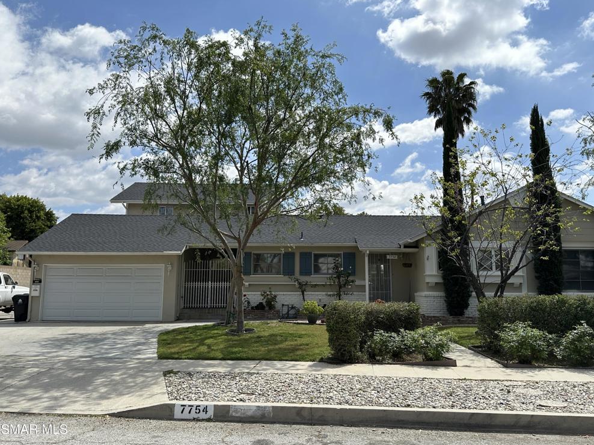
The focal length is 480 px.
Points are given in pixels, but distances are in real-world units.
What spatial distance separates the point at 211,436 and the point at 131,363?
4.64 meters

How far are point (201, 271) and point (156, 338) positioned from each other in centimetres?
723

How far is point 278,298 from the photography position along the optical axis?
19.8 metres

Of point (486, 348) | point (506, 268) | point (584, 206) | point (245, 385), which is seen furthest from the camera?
point (584, 206)

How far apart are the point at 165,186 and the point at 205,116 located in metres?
3.20

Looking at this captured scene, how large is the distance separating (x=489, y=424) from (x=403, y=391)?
4.85ft

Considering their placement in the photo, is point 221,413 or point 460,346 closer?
point 221,413

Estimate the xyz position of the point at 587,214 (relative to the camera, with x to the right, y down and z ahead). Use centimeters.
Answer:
(965, -28, 1583)

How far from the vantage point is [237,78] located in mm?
12576

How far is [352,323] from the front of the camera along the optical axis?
9.64 m

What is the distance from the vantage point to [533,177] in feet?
48.0

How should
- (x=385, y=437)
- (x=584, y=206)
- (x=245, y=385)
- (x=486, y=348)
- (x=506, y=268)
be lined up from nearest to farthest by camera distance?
(x=385, y=437) → (x=245, y=385) → (x=486, y=348) → (x=506, y=268) → (x=584, y=206)

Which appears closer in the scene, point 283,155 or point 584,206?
point 283,155

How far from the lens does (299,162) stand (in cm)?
1324

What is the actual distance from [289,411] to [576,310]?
7.58 m

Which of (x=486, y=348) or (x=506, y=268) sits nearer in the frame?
(x=486, y=348)

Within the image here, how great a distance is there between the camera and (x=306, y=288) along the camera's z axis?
19.6 meters

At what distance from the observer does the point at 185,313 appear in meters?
19.0

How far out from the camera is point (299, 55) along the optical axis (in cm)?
1286

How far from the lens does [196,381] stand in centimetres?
790

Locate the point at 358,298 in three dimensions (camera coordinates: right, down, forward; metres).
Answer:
(2.53, 3.12, 19.62)

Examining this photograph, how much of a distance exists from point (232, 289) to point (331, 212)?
14.5 feet

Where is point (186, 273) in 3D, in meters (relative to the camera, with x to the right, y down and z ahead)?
(-4.64, 2.14, 19.96)
